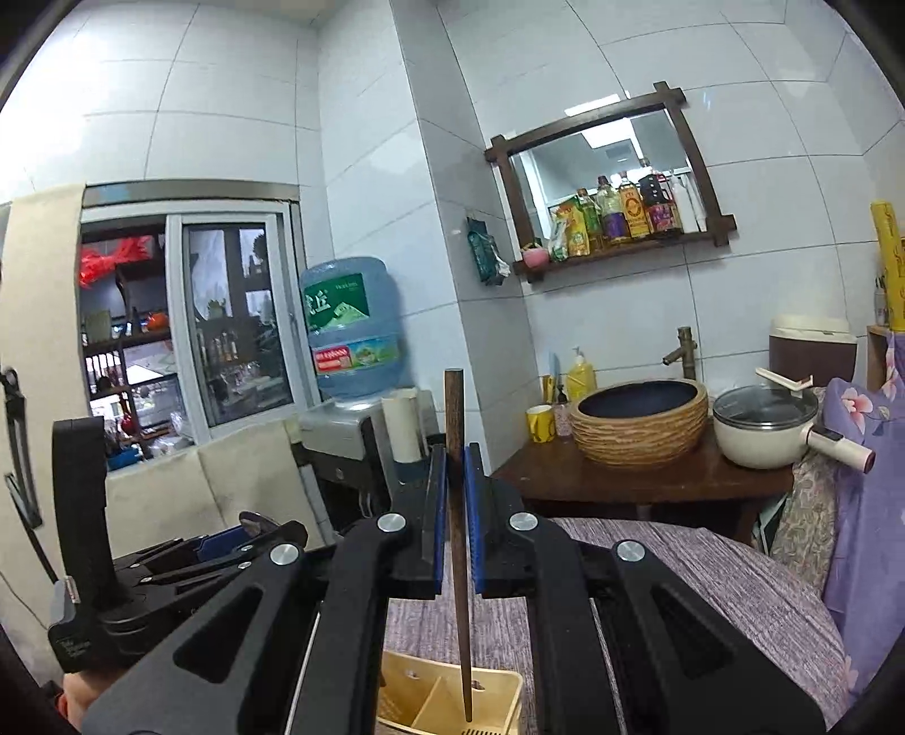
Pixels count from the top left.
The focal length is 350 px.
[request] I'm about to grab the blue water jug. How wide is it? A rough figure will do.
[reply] About 26 cm.
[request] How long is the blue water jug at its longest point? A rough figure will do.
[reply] About 37 cm.
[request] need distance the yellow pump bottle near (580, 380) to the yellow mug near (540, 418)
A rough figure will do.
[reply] About 18 cm.
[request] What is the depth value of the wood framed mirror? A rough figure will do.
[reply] About 106 cm.
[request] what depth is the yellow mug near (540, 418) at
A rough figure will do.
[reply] About 106 cm.
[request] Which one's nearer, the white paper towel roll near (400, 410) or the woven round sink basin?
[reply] The woven round sink basin.
